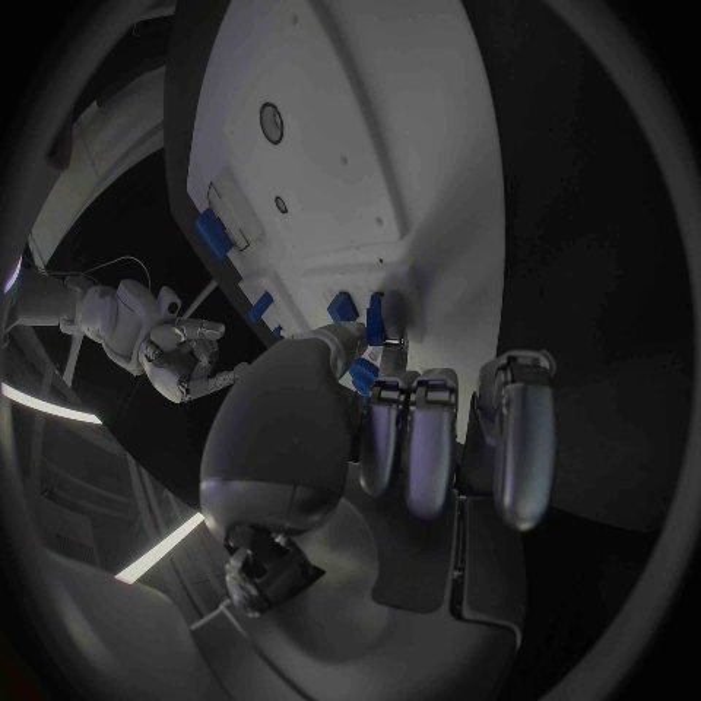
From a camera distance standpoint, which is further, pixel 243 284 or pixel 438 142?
pixel 243 284

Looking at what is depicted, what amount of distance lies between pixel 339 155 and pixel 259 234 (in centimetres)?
13.4

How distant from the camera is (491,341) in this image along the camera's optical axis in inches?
4.20

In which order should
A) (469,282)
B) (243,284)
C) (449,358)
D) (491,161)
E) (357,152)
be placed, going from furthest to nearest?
(243,284), (449,358), (469,282), (357,152), (491,161)

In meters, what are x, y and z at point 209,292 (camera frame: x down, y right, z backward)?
(-0.306, -0.935, -1.049)

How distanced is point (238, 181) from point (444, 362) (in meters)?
0.23

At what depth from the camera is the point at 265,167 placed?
106 millimetres

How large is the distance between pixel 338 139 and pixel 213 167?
0.591 feet

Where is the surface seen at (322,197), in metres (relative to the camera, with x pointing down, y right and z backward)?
(-0.073, -0.019, -0.102)

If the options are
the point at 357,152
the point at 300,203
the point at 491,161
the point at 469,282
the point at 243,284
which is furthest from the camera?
the point at 243,284

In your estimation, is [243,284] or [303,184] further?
[243,284]

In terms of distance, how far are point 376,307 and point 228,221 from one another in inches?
7.05

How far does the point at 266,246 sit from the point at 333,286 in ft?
0.34

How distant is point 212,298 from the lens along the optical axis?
1.07 m

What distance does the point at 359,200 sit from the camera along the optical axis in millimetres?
91

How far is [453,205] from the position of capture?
2.89 inches

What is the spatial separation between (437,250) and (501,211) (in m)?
0.04

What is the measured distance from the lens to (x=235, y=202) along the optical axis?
150mm

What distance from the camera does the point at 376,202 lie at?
8.6 centimetres

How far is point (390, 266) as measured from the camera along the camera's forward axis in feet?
0.38

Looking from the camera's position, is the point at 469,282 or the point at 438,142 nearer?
the point at 438,142

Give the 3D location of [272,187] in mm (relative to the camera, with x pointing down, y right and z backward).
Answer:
(-96, -60, -117)

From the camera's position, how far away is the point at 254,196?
0.14 meters
